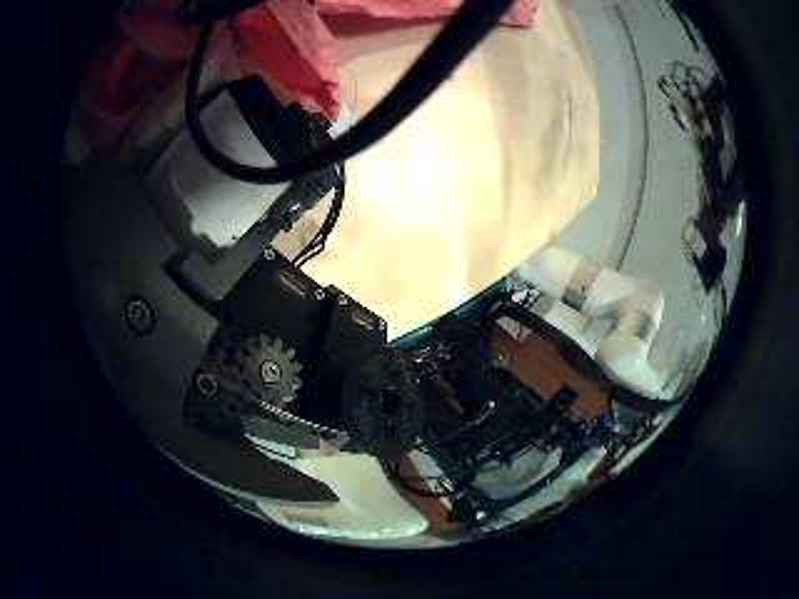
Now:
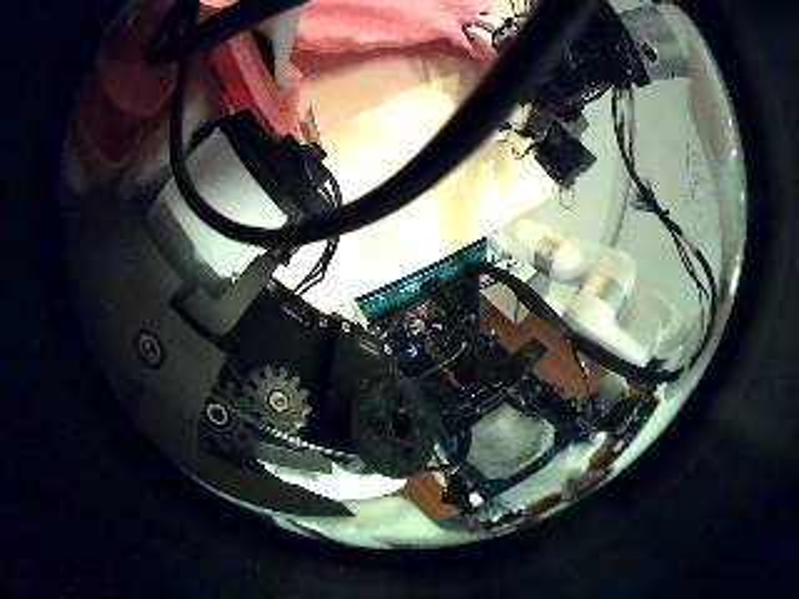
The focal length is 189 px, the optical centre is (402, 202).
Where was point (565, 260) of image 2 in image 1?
[598, 295]
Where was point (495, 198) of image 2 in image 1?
[528, 225]
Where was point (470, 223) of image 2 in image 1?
[500, 258]
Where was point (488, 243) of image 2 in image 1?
[509, 278]
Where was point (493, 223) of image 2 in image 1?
[522, 254]
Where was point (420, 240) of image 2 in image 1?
[442, 286]
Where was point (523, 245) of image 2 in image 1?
[550, 277]
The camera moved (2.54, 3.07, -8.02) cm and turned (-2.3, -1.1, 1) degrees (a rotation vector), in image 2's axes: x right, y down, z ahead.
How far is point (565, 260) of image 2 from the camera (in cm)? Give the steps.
In image 1: (598, 295)
Lens distortion: too large to triangulate
Estimated depth ≈ 26.4 cm
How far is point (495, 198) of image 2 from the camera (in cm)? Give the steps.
In image 1: (528, 225)
Lens distortion: too large to triangulate
Estimated depth ≈ 33.9 cm
